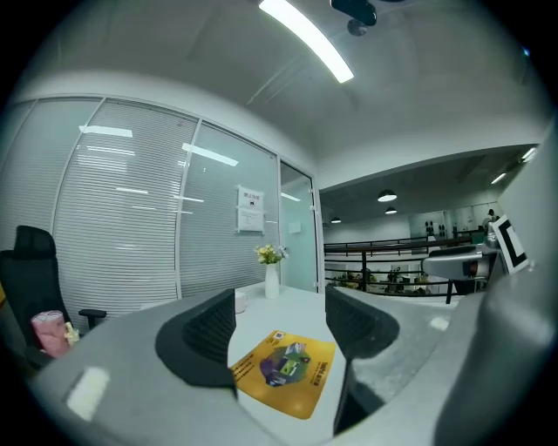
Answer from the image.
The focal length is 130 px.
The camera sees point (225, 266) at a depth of 110 centimeters.
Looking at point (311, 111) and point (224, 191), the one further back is point (311, 111).
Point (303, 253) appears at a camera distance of 211 centimeters.
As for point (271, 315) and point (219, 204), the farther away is point (219, 204).
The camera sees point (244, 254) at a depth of 125 centimeters.
